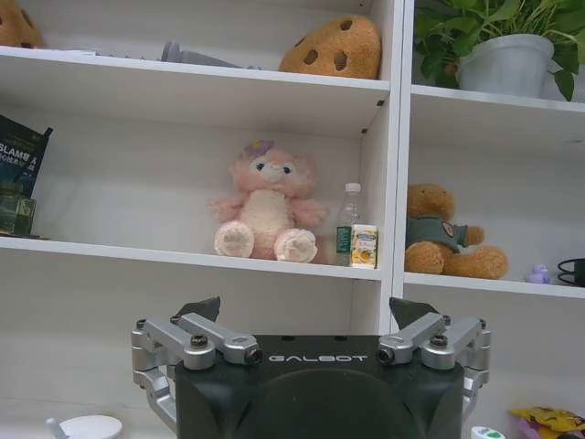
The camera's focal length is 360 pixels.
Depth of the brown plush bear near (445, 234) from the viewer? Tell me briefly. Roughly 73.7 cm from the viewpoint.
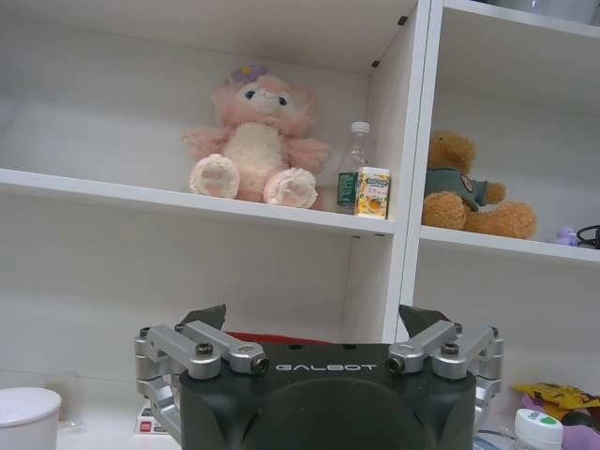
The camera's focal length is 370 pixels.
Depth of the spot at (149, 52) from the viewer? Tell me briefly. Roughly 72.1 cm from the viewpoint.
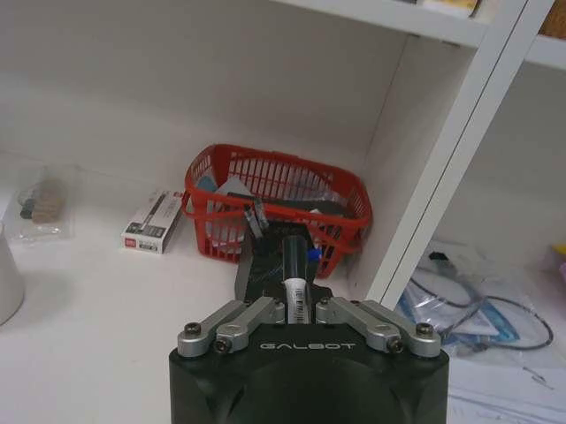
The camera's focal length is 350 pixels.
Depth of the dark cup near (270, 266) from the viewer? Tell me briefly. Roughly 35.3 cm from the viewpoint.
